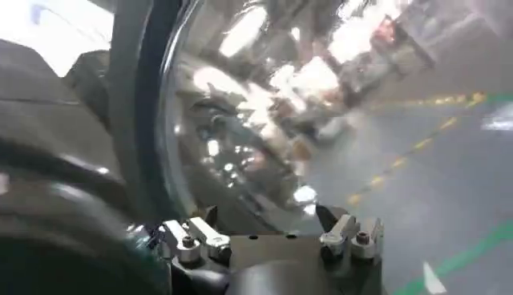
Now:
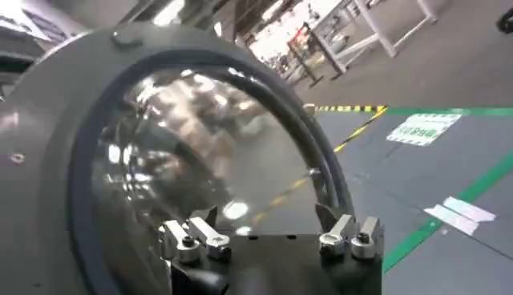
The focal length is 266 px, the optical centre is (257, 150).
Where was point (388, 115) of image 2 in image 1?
[486, 102]
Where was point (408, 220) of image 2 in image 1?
[497, 213]
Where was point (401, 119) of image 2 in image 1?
[500, 106]
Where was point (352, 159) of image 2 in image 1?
[436, 154]
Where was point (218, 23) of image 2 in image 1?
[296, 28]
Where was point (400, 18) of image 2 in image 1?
out of view
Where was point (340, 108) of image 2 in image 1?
[428, 101]
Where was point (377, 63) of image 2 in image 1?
[479, 46]
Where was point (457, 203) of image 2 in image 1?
out of view
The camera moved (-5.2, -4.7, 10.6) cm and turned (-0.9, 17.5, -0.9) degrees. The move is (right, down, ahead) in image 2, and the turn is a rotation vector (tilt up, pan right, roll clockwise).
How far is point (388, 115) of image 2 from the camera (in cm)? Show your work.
Same point in image 1: (486, 102)
Lens distortion: small
Corrected for the turn = (486, 102) rotated by (0.9, -17.5, 0.9) degrees = (372, 109)
Disparity in x = 372 − 388 = -16 px
Pixels from centre = 372 − 257 = 115 px
Depth = (focal length × move right − pixels from centre × move ahead) / disparity = (266 × (-5.2) − 115 × 10.6) / (-16) = (-1383.2 − 1219) / (-16) = -2602.2 / (-16) = 162.6 cm
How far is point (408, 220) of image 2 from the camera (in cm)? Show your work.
Same point in image 1: (497, 213)
Lens distortion: small
Corrected for the turn = (497, 213) rotated by (0.9, -17.5, 0.9) degrees = (377, 200)
Disparity in x = 377 − 408 = -31 px
Pixels from centre = 377 − 257 = 120 px
Depth = (focal length × move right − pixels from centre × move ahead) / disparity = (266 × (-5.2) − 120 × 10.6) / (-31) = (-1383.2 − 1272) / (-31) = -2655.2 / (-31) = 85.7 cm
